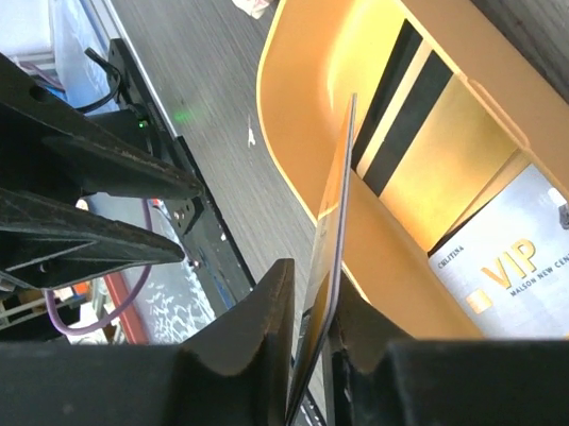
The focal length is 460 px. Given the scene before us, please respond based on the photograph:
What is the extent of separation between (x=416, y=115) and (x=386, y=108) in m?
0.016

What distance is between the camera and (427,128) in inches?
7.10

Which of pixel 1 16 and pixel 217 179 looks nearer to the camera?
pixel 217 179

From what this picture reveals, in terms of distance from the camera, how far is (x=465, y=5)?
0.486ft

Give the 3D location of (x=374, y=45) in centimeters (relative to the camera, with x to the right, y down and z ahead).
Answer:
(3.9, -7.1, 19.2)

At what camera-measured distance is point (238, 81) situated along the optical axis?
309mm

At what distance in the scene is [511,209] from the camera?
0.162 metres

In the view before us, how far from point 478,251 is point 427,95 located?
0.214 ft

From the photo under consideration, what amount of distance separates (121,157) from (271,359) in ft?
0.513

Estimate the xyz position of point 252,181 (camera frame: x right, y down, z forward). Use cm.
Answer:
(-2.2, -2.3, 33.5)

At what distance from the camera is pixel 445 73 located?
16.7 centimetres

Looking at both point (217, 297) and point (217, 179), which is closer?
point (217, 179)

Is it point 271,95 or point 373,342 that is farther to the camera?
point 271,95

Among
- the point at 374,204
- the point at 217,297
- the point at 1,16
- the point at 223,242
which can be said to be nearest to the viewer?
the point at 374,204

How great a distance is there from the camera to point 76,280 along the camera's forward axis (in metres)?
0.227

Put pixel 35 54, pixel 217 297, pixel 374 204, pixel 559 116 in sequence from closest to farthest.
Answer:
1. pixel 559 116
2. pixel 374 204
3. pixel 217 297
4. pixel 35 54

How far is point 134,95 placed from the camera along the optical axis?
45.7 cm

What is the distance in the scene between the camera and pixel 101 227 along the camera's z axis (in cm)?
19.6

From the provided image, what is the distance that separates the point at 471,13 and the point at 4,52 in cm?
74.2

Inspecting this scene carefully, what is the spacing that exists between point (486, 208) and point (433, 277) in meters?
0.047

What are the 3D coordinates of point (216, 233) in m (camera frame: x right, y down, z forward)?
(-0.060, 0.018, 0.415)

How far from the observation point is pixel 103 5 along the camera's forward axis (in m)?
0.481

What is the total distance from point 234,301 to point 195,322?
0.131m
